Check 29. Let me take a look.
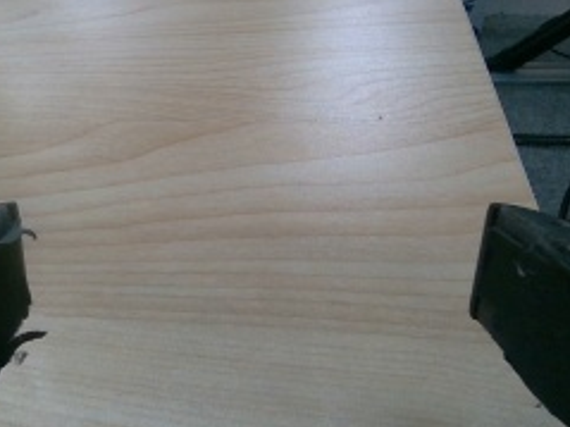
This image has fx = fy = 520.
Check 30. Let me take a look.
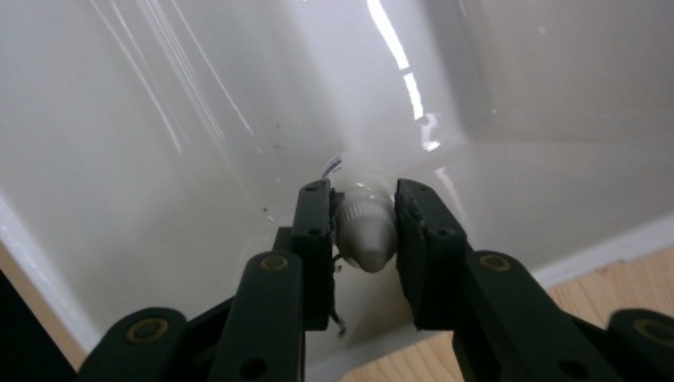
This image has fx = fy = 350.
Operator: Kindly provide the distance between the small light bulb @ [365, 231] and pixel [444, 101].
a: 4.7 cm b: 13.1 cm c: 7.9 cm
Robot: b
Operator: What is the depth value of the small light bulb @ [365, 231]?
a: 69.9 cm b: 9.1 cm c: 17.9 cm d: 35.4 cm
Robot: b
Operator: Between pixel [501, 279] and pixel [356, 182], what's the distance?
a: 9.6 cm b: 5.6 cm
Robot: b
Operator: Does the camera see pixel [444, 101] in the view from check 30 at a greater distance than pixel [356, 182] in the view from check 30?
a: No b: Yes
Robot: b
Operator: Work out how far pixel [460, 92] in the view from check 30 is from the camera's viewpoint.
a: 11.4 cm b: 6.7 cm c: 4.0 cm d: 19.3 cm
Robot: d
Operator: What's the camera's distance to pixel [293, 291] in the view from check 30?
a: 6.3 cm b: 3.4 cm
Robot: a
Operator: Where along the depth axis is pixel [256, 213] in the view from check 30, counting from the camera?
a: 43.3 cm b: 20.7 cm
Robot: b
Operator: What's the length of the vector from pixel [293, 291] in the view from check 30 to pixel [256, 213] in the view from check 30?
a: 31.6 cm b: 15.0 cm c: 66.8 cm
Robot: b
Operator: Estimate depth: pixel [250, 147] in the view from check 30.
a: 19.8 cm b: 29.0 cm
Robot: a
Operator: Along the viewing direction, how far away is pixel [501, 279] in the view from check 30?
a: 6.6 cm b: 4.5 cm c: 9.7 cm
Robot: a
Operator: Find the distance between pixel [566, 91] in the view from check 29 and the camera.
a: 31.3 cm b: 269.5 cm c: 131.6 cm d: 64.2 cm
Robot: c
